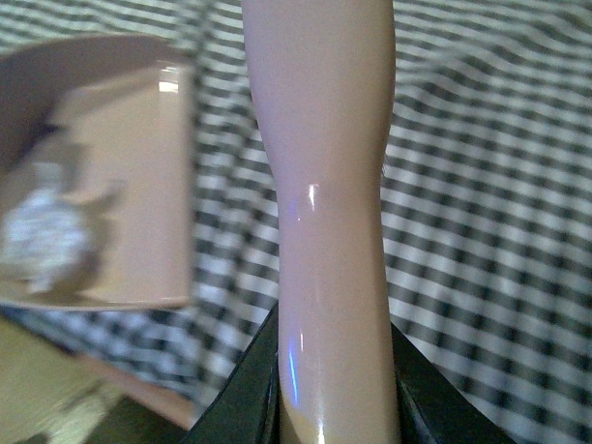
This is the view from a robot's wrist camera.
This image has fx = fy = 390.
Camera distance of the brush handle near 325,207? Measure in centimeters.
7.9 cm
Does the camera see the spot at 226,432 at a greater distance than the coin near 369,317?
coin not found
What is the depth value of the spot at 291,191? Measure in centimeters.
8.4 cm
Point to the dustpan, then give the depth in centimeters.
128,167, 29.0 cm
